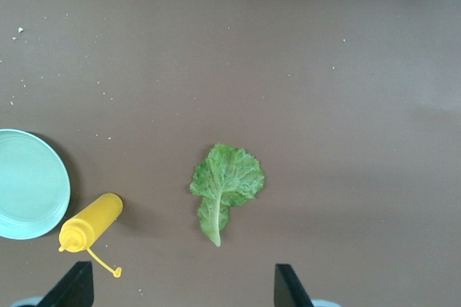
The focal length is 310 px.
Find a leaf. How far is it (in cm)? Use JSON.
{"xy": [229, 178], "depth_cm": 52.5}
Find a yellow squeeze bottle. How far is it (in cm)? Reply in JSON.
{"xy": [82, 229], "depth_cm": 41.1}
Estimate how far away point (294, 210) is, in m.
0.55
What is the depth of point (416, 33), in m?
0.49
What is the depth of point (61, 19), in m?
0.50
